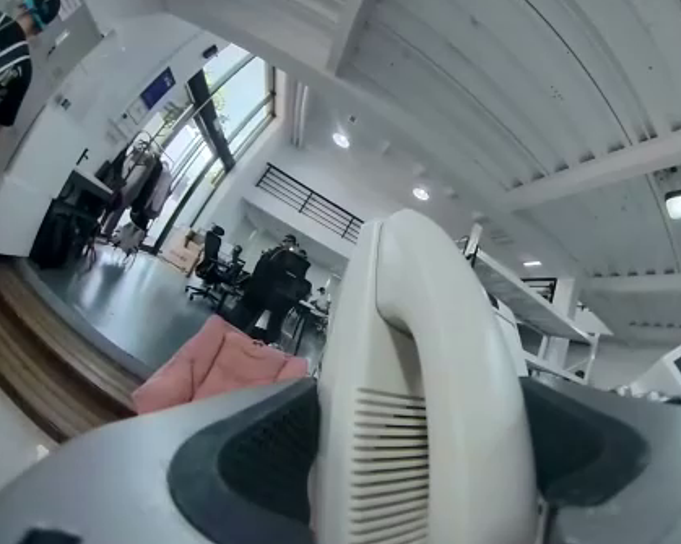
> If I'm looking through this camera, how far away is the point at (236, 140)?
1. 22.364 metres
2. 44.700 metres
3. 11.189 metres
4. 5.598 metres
4. 5.598 metres
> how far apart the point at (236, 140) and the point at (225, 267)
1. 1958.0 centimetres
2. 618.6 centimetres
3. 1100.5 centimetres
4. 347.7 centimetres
4. 347.7 centimetres
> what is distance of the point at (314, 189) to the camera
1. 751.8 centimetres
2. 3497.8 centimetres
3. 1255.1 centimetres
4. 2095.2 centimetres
1. 751.8 centimetres
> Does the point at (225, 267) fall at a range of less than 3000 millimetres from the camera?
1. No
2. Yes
1. No
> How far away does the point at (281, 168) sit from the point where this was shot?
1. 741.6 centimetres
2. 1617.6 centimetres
1. 741.6 centimetres
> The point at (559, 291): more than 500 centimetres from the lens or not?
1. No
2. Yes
1. No
